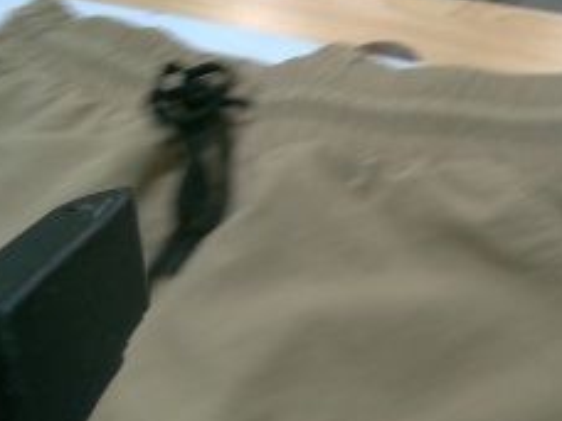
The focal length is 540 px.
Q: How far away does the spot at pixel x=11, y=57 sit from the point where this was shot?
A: 36.9 centimeters
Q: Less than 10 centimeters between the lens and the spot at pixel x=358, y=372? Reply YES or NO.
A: NO
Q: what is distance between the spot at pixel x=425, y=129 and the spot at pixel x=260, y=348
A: 13.3 centimeters
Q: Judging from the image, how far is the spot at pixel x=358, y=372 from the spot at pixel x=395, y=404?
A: 1.7 centimeters
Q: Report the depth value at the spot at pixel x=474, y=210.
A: 22.3 centimeters
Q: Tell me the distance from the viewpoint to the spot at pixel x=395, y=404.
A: 18.0 centimeters
